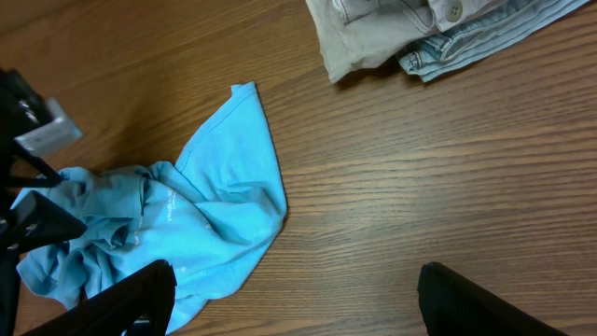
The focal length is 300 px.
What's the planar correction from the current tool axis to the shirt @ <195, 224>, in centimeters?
left 11.5 cm, down 13.1 cm
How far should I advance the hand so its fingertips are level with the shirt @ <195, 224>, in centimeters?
21.2 cm
